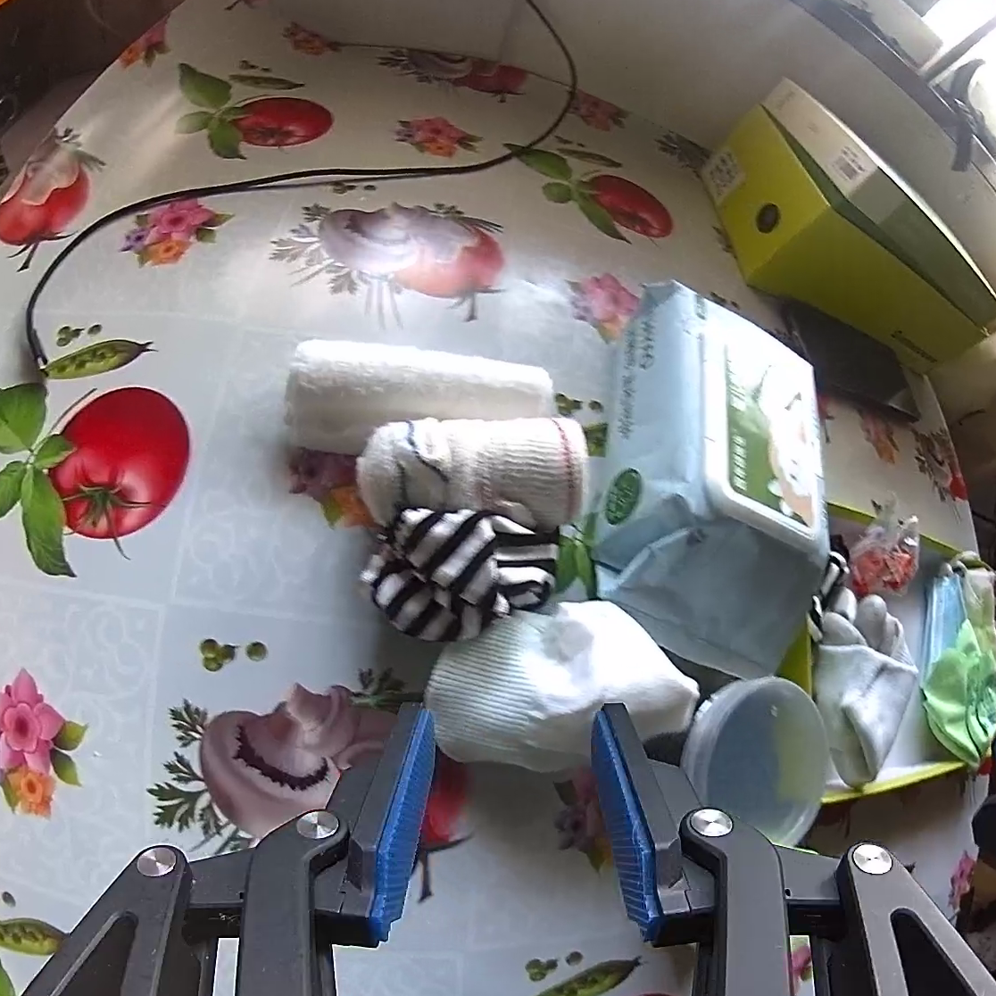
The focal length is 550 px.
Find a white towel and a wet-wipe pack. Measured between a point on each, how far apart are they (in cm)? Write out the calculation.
White towel: at (523, 470), depth: about 18.1 cm
Wet-wipe pack: at (712, 551), depth: about 19.7 cm
Gap across the image: about 7.6 cm
Depth gap = 19.7 - 18.1 = 1.6 cm
Straight-line distance = sqrt(gap across the image^2 + depth gap^2) = sqrt(7.6^2 + 1.6^2) = 7.8 cm
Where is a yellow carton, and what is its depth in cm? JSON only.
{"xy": [801, 236], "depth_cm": 28.1}
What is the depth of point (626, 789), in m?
0.089
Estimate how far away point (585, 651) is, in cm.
17.5
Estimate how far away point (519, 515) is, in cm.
18.6
